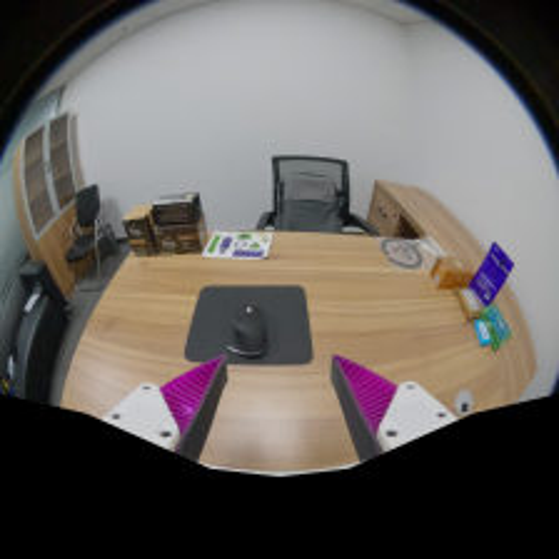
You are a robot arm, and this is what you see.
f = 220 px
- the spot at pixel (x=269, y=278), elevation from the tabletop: 0.0in
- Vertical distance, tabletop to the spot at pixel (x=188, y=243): 1.5in
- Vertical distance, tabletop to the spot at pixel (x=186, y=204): 6.4in
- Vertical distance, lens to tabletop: 15.2in
